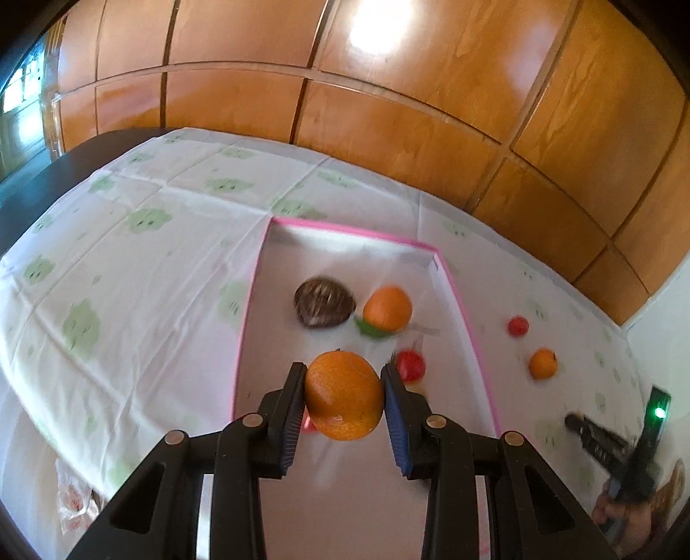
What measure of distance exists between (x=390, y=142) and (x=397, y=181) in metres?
0.082

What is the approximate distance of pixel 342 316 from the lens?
203 millimetres

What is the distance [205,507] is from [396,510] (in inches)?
5.00

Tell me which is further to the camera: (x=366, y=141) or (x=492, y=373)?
(x=366, y=141)

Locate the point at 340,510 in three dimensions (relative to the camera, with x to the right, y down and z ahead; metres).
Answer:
(-0.002, 0.135, 0.131)

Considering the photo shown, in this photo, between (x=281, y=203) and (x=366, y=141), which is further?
(x=366, y=141)

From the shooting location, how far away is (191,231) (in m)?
0.246

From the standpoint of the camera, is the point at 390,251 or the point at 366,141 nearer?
the point at 390,251

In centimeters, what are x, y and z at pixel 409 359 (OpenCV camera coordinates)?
(4.9, 4.5, 19.1)

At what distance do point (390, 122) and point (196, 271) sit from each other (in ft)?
1.349

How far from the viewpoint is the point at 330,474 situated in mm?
146

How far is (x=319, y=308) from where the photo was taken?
0.650ft

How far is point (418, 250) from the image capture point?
0.286 metres

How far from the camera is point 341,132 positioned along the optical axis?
0.432 m

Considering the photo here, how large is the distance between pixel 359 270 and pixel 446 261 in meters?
0.141

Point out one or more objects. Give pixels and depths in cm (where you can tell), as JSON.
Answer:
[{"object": "green light", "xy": [660, 413]}, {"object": "small red fruit", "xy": [411, 364], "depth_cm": 19.0}, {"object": "green leaf", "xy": [373, 329], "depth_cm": 20.9}, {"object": "pink-rimmed tray", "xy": [471, 328]}, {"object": "small bag", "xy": [74, 499]}, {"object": "dark brown fruit", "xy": [324, 302], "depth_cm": 20.0}]

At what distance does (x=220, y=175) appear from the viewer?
0.326 meters

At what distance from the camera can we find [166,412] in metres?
0.139
